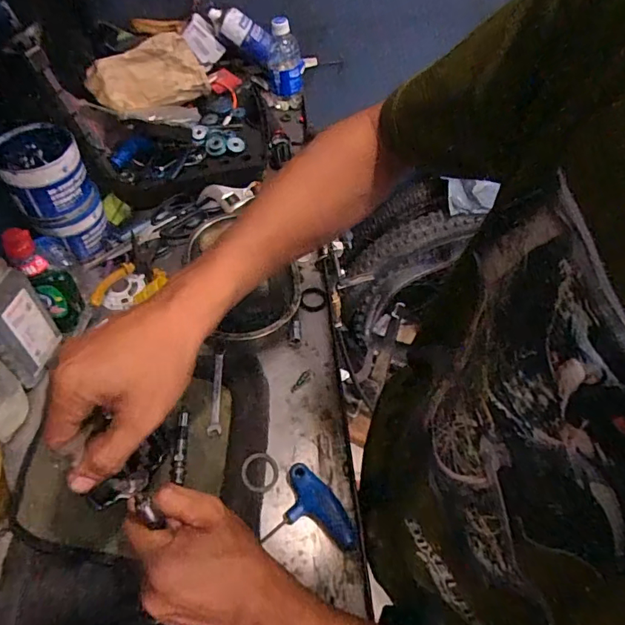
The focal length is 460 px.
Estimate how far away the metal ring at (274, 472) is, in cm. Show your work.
Opposite edges: (260, 452), (260, 494)
Real size parallel to the image plane ≈ 4.4 cm
Apparent size = 494 - 452 = 42 px
Distance from the camera = focal length × real size / apparent size = 460 × 4.4 / 42 = 48.2 cm
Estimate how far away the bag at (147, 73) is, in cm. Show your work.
Opposite edges: (96, 100), (196, 58)
Real size parallel to the image plane ≈ 18.8 cm
Apparent size = √((196 - 96)² + (100 - 58)²) = 108 px
Distance from the camera = focal length × real size / apparent size = 460 × 18.8 / 108 = 80.1 cm
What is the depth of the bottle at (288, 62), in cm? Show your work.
Opposite edges: (286, 17), (286, 102)
Real size parallel to the image plane ≈ 16.3 cm
Apparent size = 102 - 17 = 85 px
Distance from the camera = focal length × real size / apparent size = 460 × 16.3 / 85 = 88.2 cm
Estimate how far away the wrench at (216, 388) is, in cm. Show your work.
Opposite edges: (217, 351), (214, 435)
Real size parallel to the image plane ≈ 9.8 cm
Apparent size = √((217 - 214)² + (435 - 351)²) = 84 px
Distance from the camera = focal length × real size / apparent size = 460 × 9.8 / 84 = 53.7 cm
